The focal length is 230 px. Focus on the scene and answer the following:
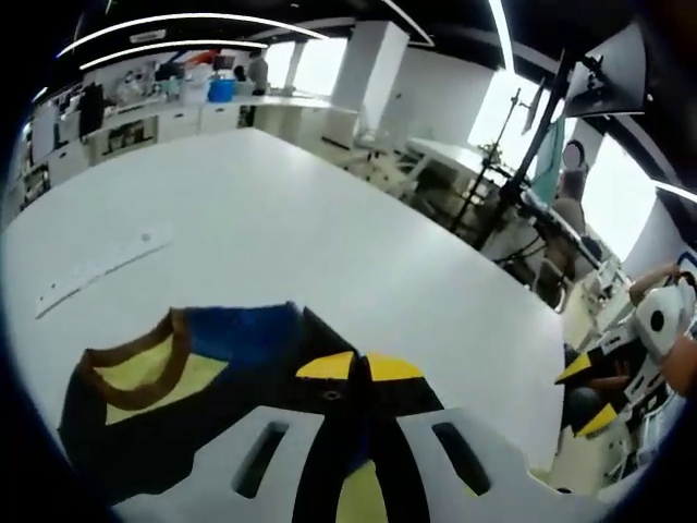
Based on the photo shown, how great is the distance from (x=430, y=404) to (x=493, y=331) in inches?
10.66

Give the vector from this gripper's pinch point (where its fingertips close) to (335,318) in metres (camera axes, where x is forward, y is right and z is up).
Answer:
(0.107, -0.020, -0.014)

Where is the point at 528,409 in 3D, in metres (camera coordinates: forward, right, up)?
(0.178, 0.211, -0.190)

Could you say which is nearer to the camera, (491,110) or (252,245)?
(252,245)

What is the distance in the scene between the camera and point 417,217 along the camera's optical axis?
47.5 centimetres

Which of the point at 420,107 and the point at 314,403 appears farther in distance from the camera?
the point at 420,107

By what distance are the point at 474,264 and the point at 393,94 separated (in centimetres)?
488.0

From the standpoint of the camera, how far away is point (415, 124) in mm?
2257

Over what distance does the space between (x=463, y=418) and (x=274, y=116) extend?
329.9 cm

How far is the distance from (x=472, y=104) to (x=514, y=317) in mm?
4531

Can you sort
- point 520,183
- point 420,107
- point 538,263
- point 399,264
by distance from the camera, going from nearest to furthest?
1. point 399,264
2. point 520,183
3. point 538,263
4. point 420,107

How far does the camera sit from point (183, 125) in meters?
1.282

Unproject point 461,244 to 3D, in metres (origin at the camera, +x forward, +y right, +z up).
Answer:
(0.440, 0.210, 0.023)

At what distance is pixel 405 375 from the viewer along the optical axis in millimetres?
87

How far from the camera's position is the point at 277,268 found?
260mm

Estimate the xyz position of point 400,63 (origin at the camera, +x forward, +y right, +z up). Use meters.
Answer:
(3.263, 0.810, 3.702)

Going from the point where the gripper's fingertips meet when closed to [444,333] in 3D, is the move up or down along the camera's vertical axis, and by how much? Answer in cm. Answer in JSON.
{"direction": "down", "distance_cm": 4.2}

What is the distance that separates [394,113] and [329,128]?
1.847 metres

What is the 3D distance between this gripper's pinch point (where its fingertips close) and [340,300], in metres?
0.128

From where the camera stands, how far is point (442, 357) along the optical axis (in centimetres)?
22.3

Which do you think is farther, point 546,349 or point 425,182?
point 425,182

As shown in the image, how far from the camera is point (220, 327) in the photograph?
6.88 inches

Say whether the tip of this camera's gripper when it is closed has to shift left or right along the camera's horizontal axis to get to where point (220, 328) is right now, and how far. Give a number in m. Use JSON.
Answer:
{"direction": "left", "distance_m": 0.121}

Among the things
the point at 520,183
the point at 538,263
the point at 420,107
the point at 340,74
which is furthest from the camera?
the point at 420,107

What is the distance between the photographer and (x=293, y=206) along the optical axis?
37.5 centimetres

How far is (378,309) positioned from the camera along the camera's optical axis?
0.838 ft

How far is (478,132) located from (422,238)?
4.278m
